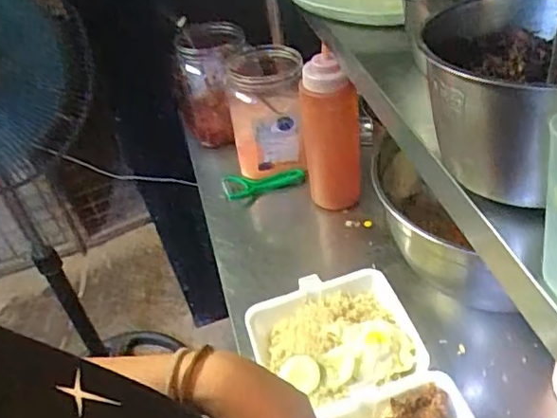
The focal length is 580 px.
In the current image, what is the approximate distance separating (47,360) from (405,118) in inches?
13.44

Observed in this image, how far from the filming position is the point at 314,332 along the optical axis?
65.6 centimetres

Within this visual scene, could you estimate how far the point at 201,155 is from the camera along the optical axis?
101.7 cm

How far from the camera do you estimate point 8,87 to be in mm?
1114

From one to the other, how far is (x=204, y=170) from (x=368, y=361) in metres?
0.52

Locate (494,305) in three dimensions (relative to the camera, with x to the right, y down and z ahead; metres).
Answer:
(0.243, 0.109, 0.625)

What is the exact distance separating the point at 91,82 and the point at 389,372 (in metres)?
0.78

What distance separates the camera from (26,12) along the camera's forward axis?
1042mm

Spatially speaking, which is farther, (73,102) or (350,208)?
(73,102)

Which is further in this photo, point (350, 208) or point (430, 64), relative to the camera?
point (350, 208)

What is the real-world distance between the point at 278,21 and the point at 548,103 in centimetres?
77.1

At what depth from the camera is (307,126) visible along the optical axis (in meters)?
0.79

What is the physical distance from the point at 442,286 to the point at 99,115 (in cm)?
77.0

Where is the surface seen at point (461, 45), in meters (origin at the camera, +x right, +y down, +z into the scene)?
(0.147, -0.131, 0.447)

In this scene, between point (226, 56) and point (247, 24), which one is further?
point (247, 24)

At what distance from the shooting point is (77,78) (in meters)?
1.09

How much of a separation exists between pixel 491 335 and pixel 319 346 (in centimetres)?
20.8

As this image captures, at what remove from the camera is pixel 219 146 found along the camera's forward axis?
0.98 meters

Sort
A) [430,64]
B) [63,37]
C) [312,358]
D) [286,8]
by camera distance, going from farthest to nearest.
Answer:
[63,37], [286,8], [312,358], [430,64]

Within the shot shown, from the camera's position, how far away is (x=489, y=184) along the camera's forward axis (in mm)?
387

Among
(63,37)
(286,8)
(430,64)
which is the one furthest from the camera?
(63,37)

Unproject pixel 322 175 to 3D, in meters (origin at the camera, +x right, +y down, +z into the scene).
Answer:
(0.065, -0.049, 0.844)

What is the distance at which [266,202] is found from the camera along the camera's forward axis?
0.89 meters
